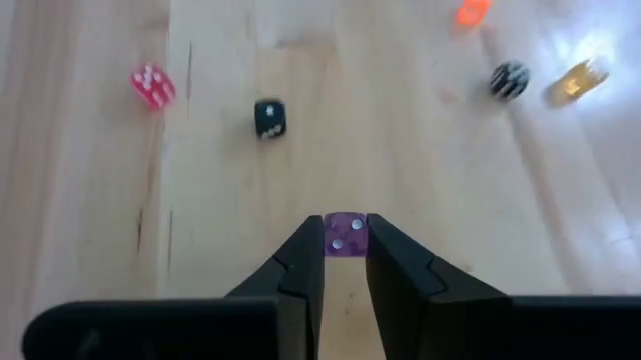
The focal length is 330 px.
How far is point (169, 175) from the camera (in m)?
0.14
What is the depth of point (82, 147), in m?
0.15
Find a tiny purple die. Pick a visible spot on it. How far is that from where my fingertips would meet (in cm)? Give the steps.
Where the fingertips would meet: pixel (349, 235), depth ≈ 10.9 cm
Tiny purple die: pixel (345, 232), depth ≈ 10.1 cm
Forward = object depth - fingertip depth = 10.1 - 10.9 = -0.8 cm
Right of the fingertips ≈ -0.2 cm
Down from the fingertips ≈ -0.2 cm
Straight-line distance = √(forward² + right² + down²) = √((-0.8)² + (-0.2)² + (-0.2)²) = 0.8 cm
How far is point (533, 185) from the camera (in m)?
0.16
